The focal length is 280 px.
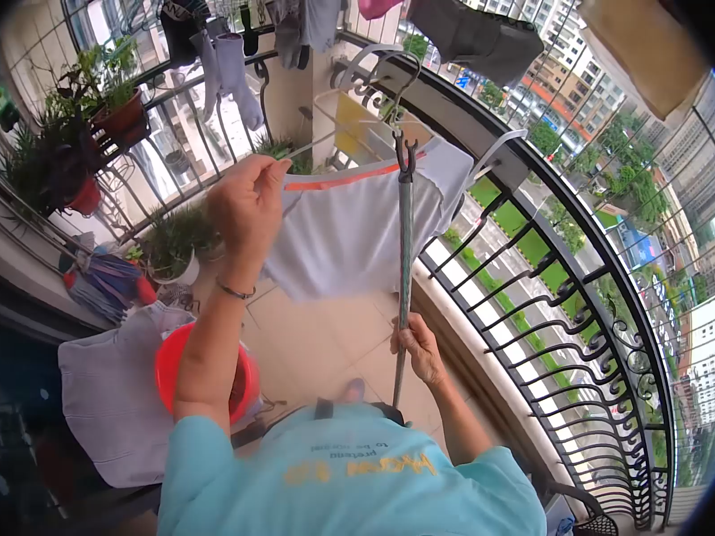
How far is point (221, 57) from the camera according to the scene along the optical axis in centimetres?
47.9

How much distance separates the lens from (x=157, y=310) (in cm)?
81.2

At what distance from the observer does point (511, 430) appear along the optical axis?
1242 millimetres

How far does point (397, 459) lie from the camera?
0.24 meters

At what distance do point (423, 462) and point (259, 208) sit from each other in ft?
1.02

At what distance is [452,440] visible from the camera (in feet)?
1.35

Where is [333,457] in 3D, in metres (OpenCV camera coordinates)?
(-0.023, 0.202, 0.244)

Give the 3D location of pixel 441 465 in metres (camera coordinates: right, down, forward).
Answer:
(0.106, 0.239, 0.260)

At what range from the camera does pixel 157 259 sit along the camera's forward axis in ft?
4.09

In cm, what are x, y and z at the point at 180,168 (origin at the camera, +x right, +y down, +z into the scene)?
(-94.2, -54.7, 118.6)

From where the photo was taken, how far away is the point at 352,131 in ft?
2.65

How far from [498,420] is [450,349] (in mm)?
583

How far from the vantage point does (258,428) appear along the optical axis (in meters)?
0.74

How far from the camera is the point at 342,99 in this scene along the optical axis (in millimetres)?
758
